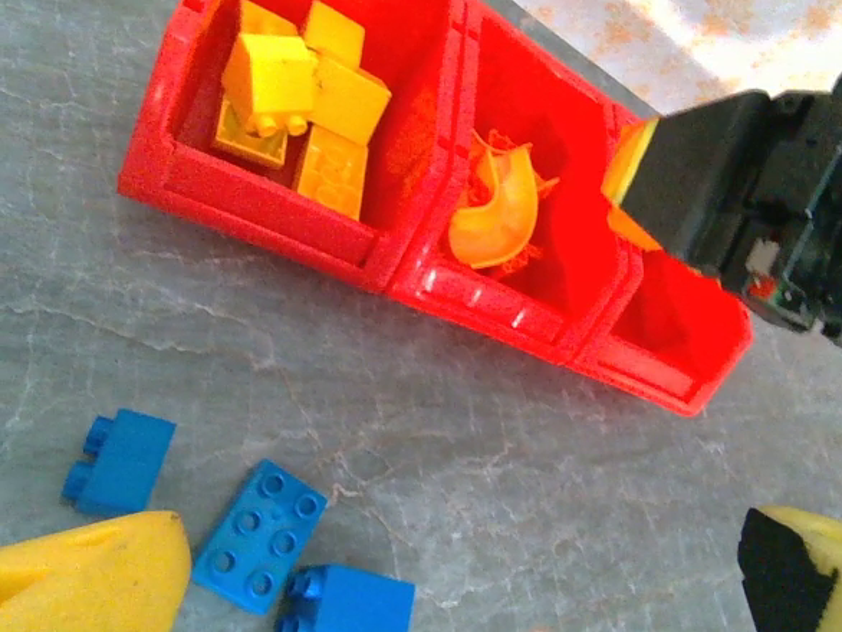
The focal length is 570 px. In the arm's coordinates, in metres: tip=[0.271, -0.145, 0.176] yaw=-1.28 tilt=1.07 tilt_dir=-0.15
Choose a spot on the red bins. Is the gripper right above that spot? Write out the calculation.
Red bins: at (260, 211)
Spot straight below the gripper: (218, 577)
Gap right in the image ~ -0.012 m (as if seen from straight overhead; perspective puts the point's pixel right of the landing spot)
Gap up in the image ~ 0.144 m
Image right, in the arm's axes = (cos(yaw), sin(yaw)) = (cos(-1.28), sin(-1.28)) = (0.287, -0.958)
Image up, in the arm's axes = (-sin(yaw), cos(yaw)) = (0.958, 0.287)
Move = gap right * image right + gap up * image up = -0.012 * (0.287, -0.958) + 0.144 * (0.958, 0.287) = (0.135, 0.053) m
Target = tip + move = (0.271, -0.145) + (0.135, 0.053) = (0.406, -0.092) m
Distance to move = sqrt(0.135**2 + 0.053**2) = 0.145 m
Lined up (within 0.02 m)? 0.145 >= 0.02, so no
